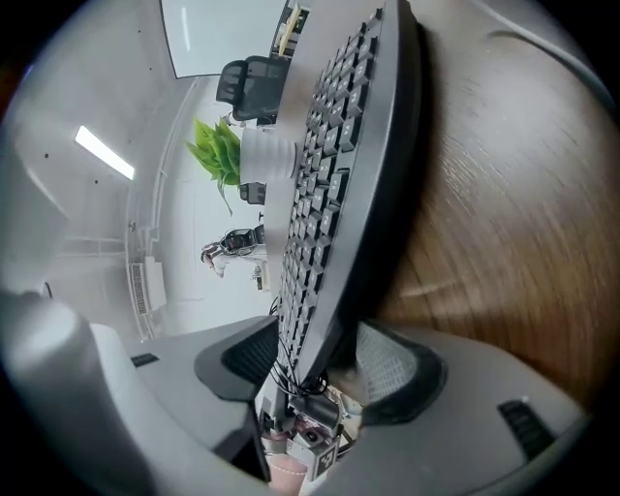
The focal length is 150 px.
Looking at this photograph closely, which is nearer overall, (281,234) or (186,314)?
(281,234)

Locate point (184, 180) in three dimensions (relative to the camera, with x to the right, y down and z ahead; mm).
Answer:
(-2899, -1495, 2452)

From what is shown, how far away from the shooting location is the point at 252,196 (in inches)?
101.64

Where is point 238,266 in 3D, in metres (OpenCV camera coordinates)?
(-1.633, 0.414, 2.929)

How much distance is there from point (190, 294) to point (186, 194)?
2170 mm

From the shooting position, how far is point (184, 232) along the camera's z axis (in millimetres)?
2504

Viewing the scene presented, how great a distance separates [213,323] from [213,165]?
3684mm

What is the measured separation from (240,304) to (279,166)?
3.413 m

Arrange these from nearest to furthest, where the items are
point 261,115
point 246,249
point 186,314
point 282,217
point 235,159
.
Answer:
point 235,159 < point 282,217 < point 261,115 < point 246,249 < point 186,314

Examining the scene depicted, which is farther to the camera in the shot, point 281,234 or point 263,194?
point 263,194

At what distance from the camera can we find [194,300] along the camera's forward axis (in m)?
2.527

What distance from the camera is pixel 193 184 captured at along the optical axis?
8.320 feet

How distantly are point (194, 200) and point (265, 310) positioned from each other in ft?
9.654

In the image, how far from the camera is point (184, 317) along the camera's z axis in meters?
2.404

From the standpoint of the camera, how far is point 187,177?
8.107ft

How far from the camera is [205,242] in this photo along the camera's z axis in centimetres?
268.5

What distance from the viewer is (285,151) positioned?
0.221 meters

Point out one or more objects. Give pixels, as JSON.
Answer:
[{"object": "keyboard", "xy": [339, 193]}]
